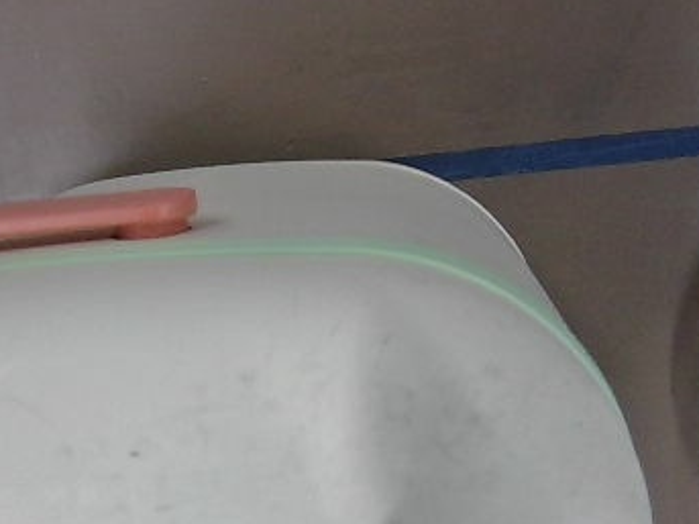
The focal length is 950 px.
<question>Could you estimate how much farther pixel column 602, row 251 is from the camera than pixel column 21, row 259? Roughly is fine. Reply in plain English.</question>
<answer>By about 15 centimeters.</answer>
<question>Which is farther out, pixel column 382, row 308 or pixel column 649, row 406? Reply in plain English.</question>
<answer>Pixel column 649, row 406 is deeper.</answer>
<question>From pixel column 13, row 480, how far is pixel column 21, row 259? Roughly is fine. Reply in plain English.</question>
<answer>Approximately 4 centimeters.</answer>
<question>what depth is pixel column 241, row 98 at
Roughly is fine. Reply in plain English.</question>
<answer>I'd estimate 32 centimeters.</answer>
